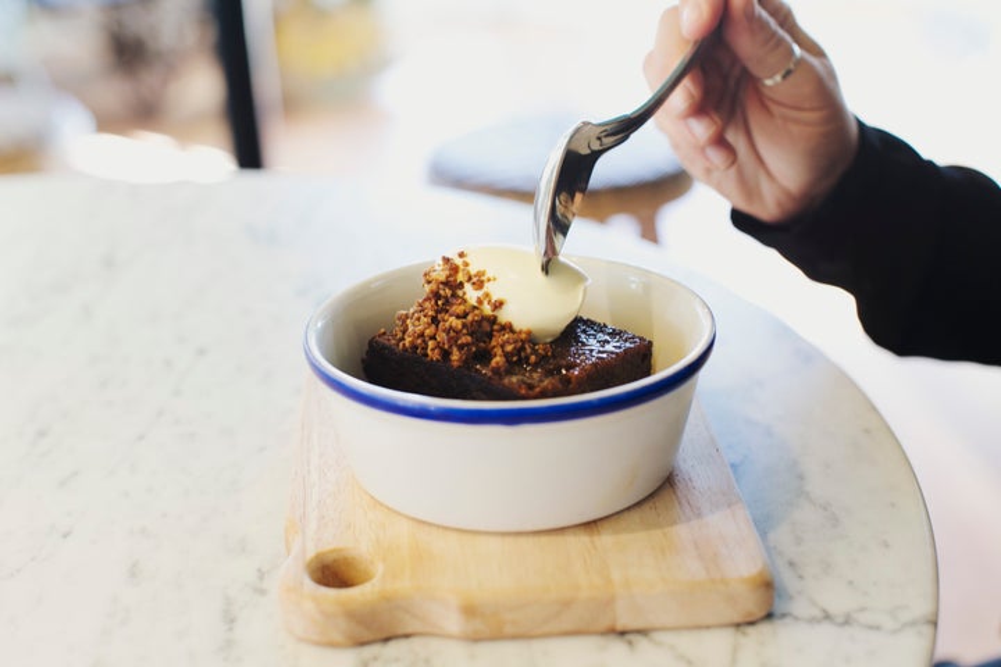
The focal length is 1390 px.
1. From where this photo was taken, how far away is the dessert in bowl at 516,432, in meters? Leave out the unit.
0.485
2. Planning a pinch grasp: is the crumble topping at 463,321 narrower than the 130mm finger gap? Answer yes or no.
Yes.
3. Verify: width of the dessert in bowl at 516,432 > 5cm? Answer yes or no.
Yes.
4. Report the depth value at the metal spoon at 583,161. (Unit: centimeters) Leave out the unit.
59.2
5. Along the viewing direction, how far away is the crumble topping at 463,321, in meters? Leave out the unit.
0.553
